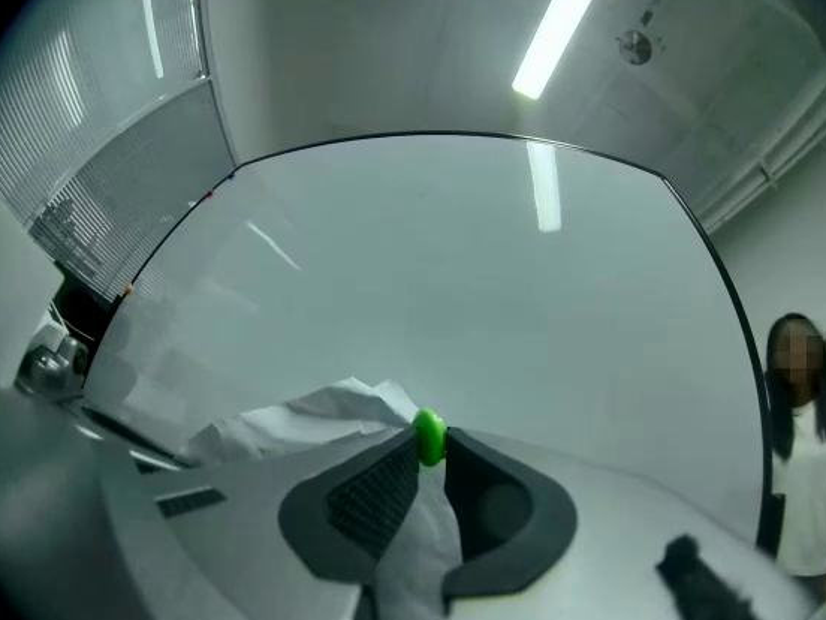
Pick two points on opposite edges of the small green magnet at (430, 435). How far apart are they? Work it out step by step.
True size ≈ 2.4 cm
Edges: (425, 409), (437, 464)
Size in the image = sqrt((437 - 425)^2 + (464 - 409)^2) = 56 px
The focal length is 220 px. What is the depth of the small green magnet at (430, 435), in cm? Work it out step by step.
Distance = focal length * true size / size in the image = 220 * 2.4 / 56 = 9.4 cm
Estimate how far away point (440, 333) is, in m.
0.167
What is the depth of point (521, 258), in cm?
20.1
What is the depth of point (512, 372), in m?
0.147
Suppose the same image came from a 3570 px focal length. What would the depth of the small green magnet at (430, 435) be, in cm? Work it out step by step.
Distance = focal length * true size / size in the image = 3570 * 2.4 / 56 = 153.0 cm
